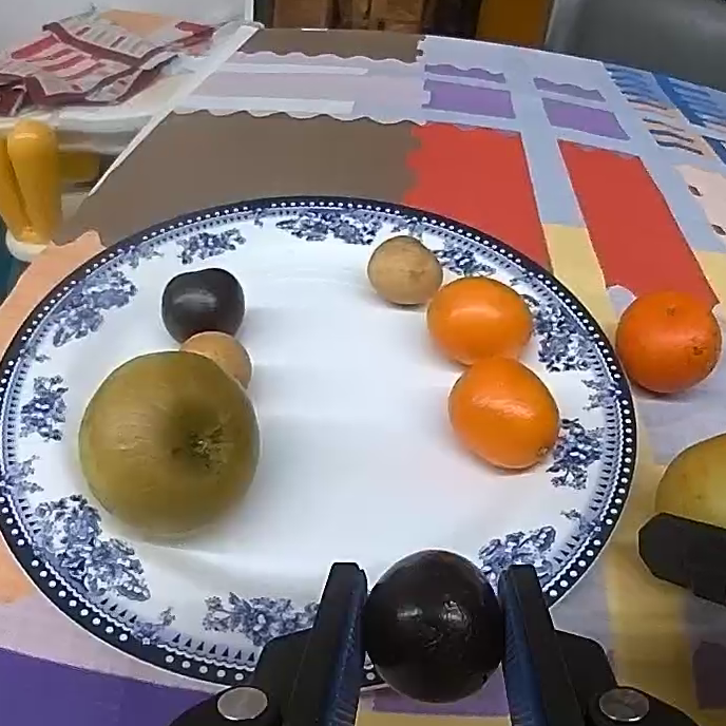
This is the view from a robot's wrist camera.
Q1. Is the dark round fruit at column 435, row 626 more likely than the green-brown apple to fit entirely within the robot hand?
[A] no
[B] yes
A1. B

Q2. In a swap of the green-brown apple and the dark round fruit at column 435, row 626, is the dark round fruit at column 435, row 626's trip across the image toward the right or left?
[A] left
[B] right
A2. A

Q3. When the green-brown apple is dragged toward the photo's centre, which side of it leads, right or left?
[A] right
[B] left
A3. A

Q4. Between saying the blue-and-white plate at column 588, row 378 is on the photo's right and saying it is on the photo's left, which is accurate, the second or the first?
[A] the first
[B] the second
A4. A

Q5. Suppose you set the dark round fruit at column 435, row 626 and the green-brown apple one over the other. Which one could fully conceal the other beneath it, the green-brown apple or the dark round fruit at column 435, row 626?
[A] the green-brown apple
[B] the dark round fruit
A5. A

